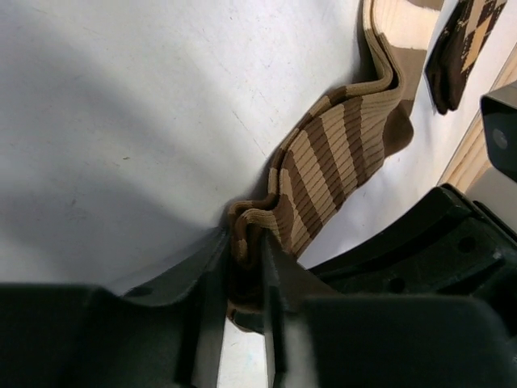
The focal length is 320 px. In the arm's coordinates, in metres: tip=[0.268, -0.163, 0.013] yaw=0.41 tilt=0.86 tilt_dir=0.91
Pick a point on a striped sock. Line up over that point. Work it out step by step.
Striped sock: at (339, 149)
Where the gripper would land: (244, 233)
Error right in the picture: about 0.075 m
Error up in the picture: about 0.023 m
Picture right, in the arm's axes = (cos(yaw), sin(yaw)) = (cos(0.41), sin(0.41)) = (0.917, 0.399)
Picture up, in the arm's axes = (-sin(yaw), cos(yaw)) = (-0.399, 0.917)
Move = error right * picture right + error up * picture up = 0.075 * (0.917, 0.399) + 0.023 * (-0.399, 0.917) = (0.060, 0.051) m
Target = tip + move = (0.268, -0.163) + (0.060, 0.051) = (0.328, -0.112) m
Distance to move = sqrt(0.060^2 + 0.051^2) = 0.079 m
Lined up before the move (within 0.02 m)? 0.079 >= 0.02, so no
